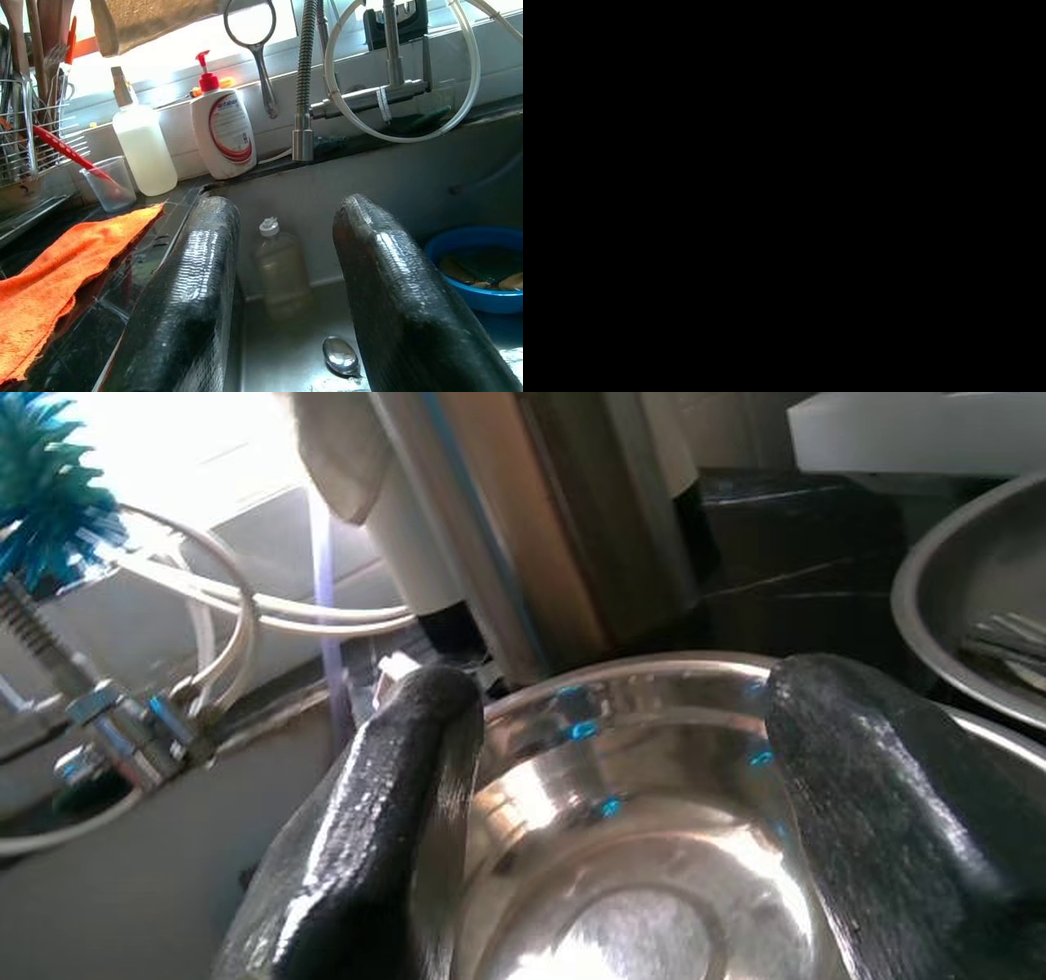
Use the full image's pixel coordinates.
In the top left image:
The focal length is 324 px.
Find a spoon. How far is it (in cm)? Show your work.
Position in the image: (342, 356)
Edges: (337, 337), (344, 376)
Apparent span = √((344 − 337)² + (376 − 337)²) = 40 px
Physical span ≈ 5.5 cm
Depth = focal length × physical span ÷ apparent span = 324 × 5.5 ÷ 40 = 44.5 cm
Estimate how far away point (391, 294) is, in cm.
6.0
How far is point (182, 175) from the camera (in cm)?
58.3
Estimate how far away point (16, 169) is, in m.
0.409
